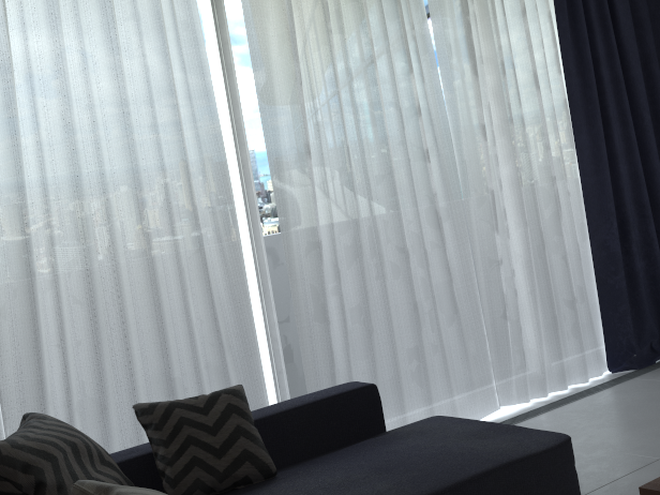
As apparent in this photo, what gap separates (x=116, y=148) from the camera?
13.5ft

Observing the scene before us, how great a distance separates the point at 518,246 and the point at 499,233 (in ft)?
0.48

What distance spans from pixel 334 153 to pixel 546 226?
1.47 m

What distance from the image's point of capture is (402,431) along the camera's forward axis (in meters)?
3.81

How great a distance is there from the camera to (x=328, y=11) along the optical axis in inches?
181

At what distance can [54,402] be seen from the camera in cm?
395

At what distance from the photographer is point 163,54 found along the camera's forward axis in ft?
13.8

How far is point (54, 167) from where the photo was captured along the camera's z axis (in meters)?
4.01

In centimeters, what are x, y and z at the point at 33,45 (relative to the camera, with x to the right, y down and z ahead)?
(-122, -84, 399)

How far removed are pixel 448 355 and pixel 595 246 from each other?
124 centimetres

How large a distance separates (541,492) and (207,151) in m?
2.10

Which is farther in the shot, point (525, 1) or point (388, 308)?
point (525, 1)

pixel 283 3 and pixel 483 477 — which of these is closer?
pixel 483 477

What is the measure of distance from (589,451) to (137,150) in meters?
2.36

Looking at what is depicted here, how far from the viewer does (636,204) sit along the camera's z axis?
18.7 feet

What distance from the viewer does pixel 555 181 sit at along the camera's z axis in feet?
17.4

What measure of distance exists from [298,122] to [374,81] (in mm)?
503

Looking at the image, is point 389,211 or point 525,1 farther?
point 525,1

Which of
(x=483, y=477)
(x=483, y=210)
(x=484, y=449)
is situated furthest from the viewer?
(x=483, y=210)

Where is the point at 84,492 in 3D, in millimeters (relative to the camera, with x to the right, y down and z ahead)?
(-563, 560, 2301)

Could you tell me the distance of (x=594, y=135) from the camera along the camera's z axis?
18.2 ft

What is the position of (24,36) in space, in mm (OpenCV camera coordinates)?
(-1241, -860, 3914)

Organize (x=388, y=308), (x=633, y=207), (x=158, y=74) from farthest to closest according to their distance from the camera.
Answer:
(x=633, y=207) → (x=388, y=308) → (x=158, y=74)
